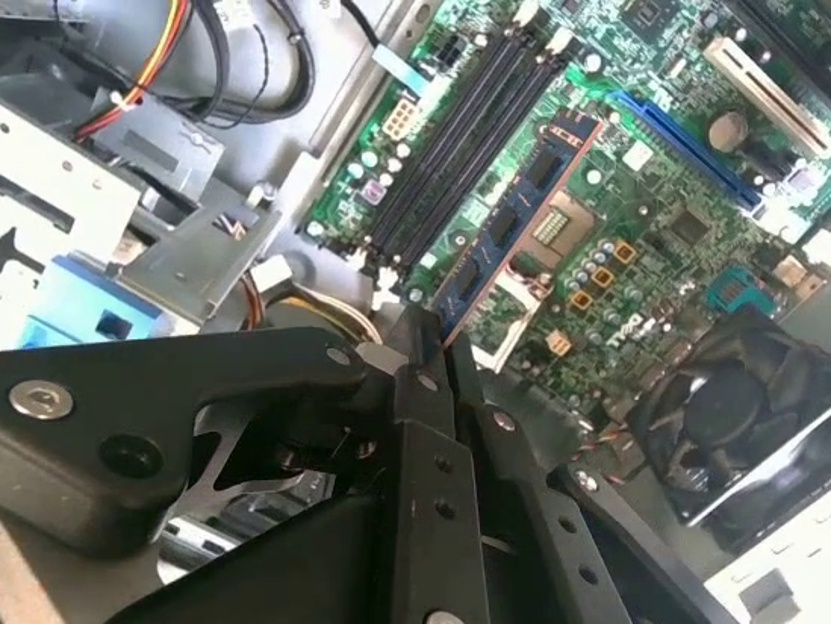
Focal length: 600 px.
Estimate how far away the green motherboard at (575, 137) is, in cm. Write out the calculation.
Physical size ≈ 25.1 cm
Edges: (423, 39), (815, 292)
Size in the image = √((815 − 423)² + (292 − 39)²) = 467 px
Depth = focal length × physical size ÷ size in the image = 600 × 25.1 ÷ 467 = 32.2 cm
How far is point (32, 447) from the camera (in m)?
0.06
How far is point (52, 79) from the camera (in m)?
0.28
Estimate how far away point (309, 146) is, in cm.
34.1
